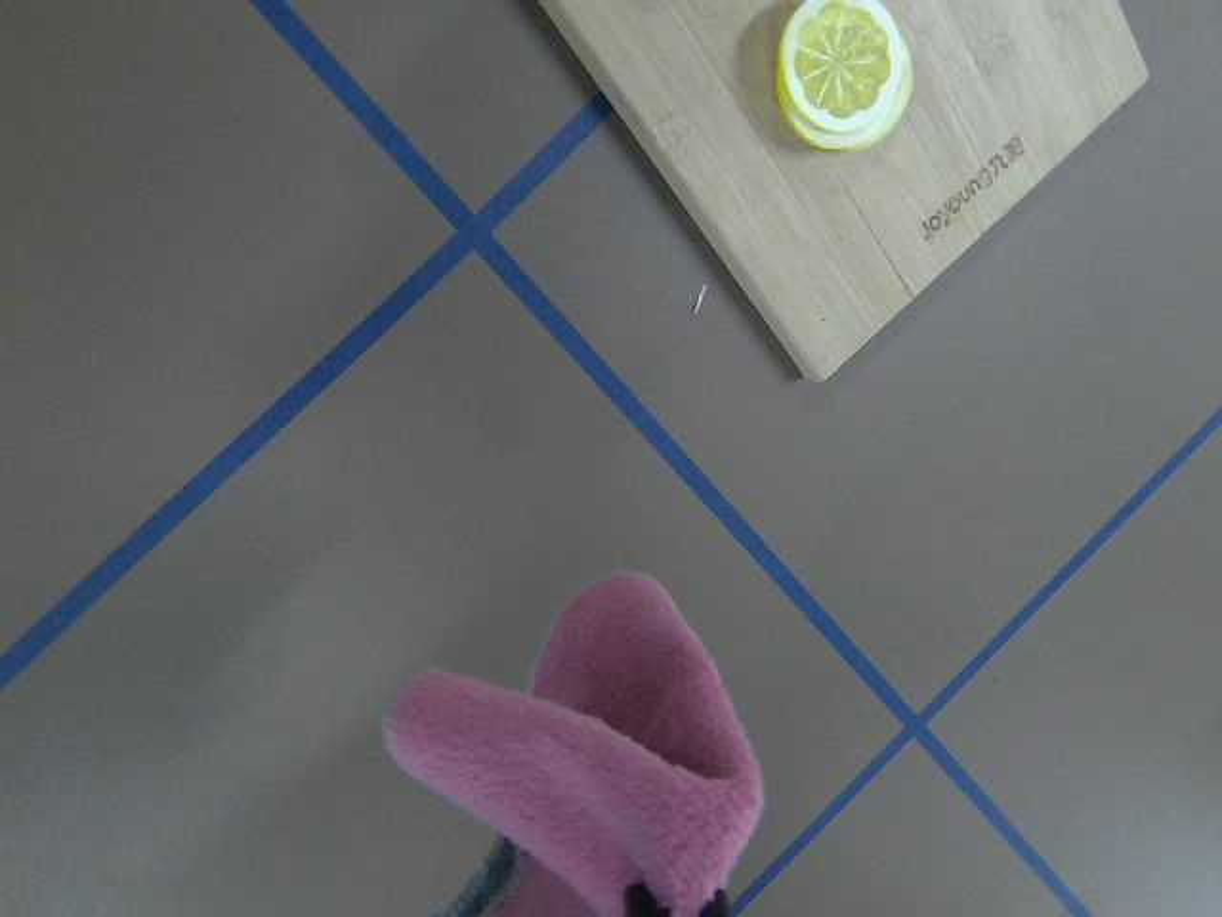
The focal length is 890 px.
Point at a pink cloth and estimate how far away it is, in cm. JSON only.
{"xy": [617, 772], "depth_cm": 14.5}
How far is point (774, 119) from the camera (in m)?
0.399
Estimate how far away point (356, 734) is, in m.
0.424
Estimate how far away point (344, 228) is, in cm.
36.6
